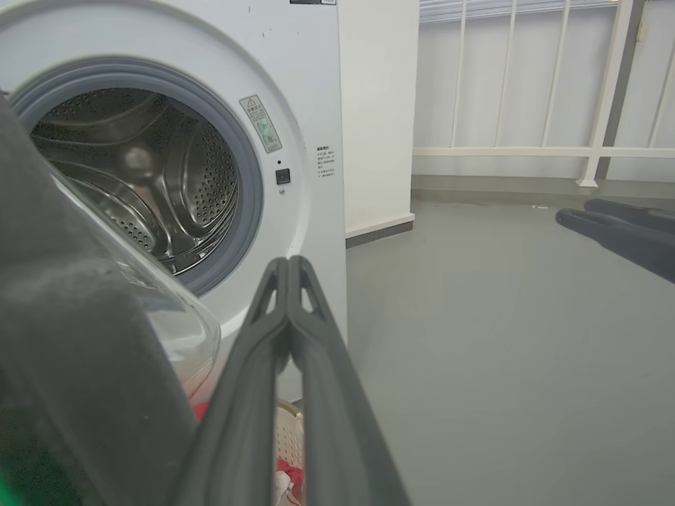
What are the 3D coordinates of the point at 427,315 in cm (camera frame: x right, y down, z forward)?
(24.4, 17.3, 97.8)

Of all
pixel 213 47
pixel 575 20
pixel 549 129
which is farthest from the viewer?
pixel 549 129

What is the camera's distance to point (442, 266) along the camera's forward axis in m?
1.207

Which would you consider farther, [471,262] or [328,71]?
[471,262]

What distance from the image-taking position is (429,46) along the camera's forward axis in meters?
1.693

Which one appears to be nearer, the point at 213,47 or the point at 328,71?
the point at 213,47

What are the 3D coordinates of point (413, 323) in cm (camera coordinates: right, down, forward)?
(19.8, 18.8, 94.7)

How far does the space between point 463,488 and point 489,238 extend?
1.002 metres

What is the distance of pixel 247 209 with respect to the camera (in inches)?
19.90

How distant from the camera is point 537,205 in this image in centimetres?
168.9

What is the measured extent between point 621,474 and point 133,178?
1.075m

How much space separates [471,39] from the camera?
1.642 m

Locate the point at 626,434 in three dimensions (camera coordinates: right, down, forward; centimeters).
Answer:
(51.5, 32.5, 64.4)

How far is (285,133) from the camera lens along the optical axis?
0.488 meters

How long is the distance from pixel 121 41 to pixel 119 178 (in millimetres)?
439

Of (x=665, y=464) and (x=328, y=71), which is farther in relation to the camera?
(x=665, y=464)

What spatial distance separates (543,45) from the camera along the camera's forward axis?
5.126 ft

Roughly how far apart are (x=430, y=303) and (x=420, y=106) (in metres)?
1.221

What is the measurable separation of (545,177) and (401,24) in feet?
3.813

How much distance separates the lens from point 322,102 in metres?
0.478

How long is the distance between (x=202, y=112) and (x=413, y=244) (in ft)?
3.473

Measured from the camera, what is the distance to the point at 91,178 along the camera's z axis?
68.4 cm

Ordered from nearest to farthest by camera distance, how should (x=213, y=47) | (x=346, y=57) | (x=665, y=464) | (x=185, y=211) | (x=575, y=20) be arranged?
1. (x=213, y=47)
2. (x=665, y=464)
3. (x=185, y=211)
4. (x=346, y=57)
5. (x=575, y=20)
